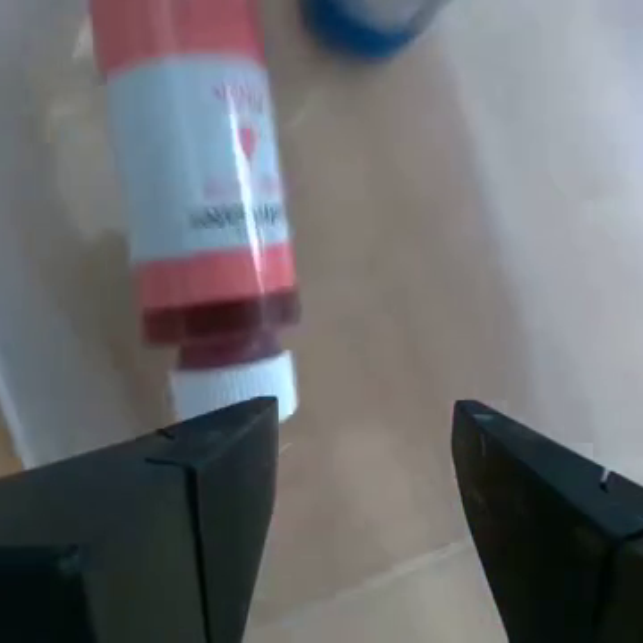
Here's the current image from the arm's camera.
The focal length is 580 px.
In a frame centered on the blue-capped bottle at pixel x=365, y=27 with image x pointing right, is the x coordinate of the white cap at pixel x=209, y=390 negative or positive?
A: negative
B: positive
A
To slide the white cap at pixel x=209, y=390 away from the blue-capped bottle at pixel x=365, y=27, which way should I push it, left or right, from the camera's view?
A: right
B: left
B
